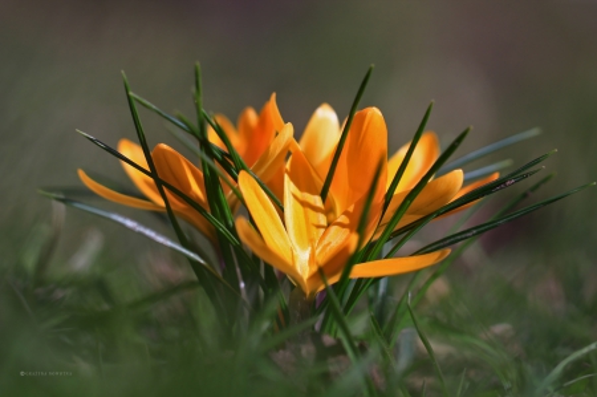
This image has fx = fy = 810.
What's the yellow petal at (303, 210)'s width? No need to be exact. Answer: Best guess: 10 millimetres.
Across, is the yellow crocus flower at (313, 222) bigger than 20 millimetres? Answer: Yes
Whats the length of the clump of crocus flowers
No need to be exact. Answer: Approximately 139 millimetres.
